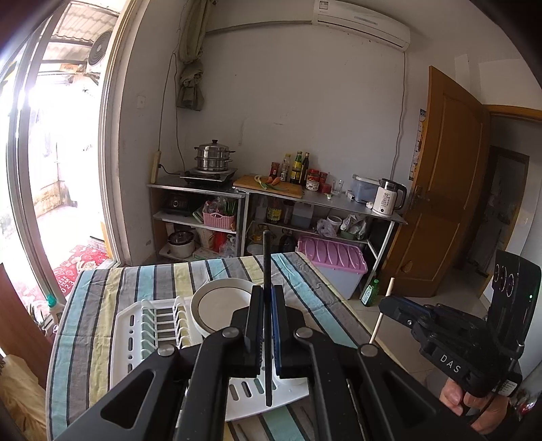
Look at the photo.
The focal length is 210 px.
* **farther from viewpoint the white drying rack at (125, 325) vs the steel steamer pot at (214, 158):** the steel steamer pot
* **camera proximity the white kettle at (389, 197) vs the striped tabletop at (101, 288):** the striped tabletop
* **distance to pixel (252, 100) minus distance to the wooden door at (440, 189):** 27cm
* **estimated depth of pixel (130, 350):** 29cm
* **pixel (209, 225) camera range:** 142cm
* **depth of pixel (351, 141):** 145cm
